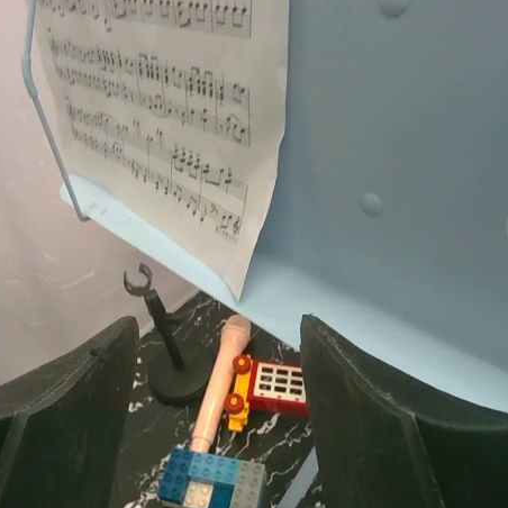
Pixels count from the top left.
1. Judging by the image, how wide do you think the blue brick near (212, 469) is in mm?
33
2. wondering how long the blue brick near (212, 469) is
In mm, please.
62
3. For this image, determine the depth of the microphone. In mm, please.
718
